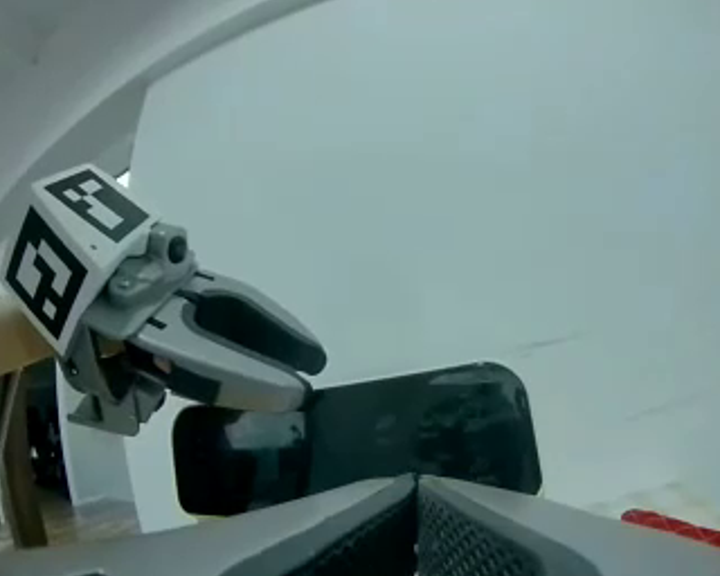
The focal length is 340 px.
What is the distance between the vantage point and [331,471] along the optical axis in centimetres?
18.0

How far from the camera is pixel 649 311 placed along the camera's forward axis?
0.448m

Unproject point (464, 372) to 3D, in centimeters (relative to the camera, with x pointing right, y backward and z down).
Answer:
(5.5, -16.9, 4.5)

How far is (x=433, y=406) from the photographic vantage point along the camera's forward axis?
16.9 cm

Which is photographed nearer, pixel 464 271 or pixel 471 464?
pixel 471 464

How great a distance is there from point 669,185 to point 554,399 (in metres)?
0.472

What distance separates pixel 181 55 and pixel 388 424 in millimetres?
1366

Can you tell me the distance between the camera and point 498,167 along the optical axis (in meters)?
0.599

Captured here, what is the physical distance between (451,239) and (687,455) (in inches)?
22.60

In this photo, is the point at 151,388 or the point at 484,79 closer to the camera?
the point at 151,388

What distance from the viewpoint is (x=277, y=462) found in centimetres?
19.5

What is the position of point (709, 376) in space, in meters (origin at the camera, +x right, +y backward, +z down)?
(0.589, -0.381, 0.143)

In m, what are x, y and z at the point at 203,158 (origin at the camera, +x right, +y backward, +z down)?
(-0.422, -0.875, -0.345)

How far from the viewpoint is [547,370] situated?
1.604 feet

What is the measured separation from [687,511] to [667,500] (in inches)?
2.02

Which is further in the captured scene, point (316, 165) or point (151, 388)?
point (316, 165)

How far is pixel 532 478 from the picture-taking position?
0.143 meters

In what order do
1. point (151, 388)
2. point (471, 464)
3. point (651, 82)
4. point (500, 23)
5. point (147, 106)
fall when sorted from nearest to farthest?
point (471, 464)
point (151, 388)
point (651, 82)
point (500, 23)
point (147, 106)

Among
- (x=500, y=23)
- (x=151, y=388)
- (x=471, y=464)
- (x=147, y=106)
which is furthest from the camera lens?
(x=147, y=106)

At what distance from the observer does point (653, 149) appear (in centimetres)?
49.8

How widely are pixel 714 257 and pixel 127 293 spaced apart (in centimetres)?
80.6

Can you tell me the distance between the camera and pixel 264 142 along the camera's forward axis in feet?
2.651

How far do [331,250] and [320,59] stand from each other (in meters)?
0.542
